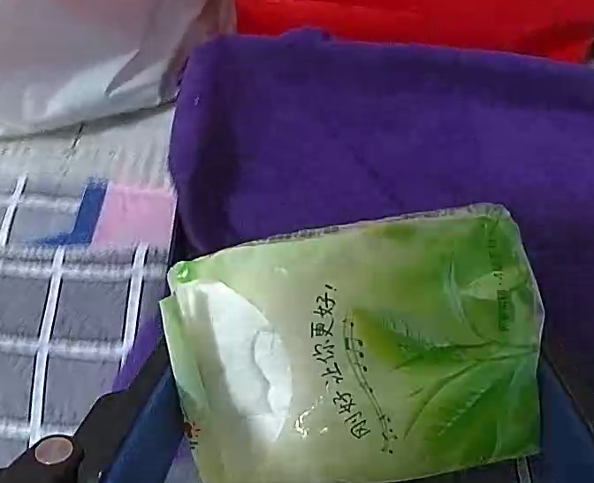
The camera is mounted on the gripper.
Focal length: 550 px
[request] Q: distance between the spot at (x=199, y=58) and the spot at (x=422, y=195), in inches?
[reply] Approximately 5.4 in
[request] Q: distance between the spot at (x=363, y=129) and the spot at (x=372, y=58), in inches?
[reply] Approximately 1.6 in
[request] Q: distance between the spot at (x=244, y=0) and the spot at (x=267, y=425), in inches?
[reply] Approximately 10.1 in
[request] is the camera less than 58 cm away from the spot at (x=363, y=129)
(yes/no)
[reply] Yes
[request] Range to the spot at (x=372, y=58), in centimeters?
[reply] Approximately 28.6 cm
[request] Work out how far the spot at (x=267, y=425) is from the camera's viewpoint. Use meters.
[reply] Approximately 0.099 m
